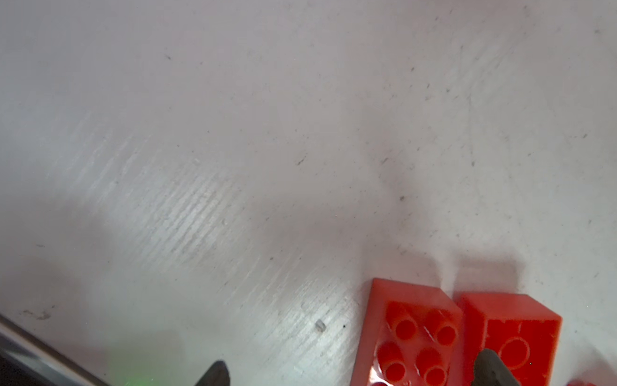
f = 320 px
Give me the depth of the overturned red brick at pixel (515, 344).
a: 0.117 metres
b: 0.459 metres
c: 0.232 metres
a
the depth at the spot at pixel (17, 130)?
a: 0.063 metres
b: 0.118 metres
b
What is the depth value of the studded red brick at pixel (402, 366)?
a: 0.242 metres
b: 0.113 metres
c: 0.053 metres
b
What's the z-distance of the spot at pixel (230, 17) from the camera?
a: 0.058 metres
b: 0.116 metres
b
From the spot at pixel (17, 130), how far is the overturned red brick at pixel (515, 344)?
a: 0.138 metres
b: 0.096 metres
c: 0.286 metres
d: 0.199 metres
d
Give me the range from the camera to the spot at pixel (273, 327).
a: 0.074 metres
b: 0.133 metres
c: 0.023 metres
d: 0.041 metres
b
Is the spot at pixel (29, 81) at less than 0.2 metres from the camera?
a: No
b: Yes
b
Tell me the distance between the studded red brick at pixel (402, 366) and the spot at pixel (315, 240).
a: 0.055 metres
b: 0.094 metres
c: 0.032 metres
a
